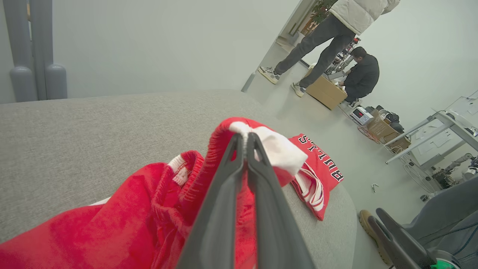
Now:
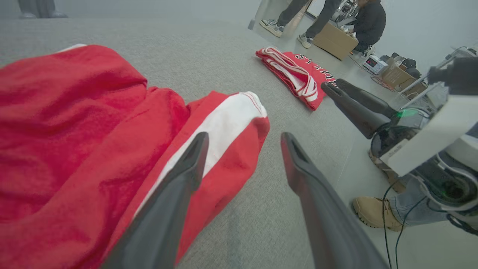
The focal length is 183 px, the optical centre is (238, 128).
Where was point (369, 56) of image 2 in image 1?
[356, 108]
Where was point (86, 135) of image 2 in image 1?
out of view
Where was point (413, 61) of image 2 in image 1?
[397, 116]
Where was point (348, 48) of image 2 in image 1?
[338, 100]
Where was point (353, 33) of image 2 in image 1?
[342, 87]
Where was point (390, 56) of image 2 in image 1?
[374, 107]
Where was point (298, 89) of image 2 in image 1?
[305, 193]
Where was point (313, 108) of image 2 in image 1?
[320, 219]
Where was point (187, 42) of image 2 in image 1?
[194, 137]
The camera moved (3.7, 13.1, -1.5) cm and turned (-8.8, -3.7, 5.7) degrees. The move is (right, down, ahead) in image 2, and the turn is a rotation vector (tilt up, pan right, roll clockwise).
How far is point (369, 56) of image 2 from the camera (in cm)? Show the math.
Same point in image 1: (356, 108)
Lens distortion: small
Without the rotation = (356, 108) rotated by (8.8, 3.7, -5.7) degrees = (374, 64)
Shift in y = 64 - 56 = 8 px, too small to triangulate
Depth by eye: about 280.9 cm
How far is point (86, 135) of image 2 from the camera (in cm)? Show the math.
Same point in image 1: out of view, so can't triangulate
Depth by eye: about 12.5 cm
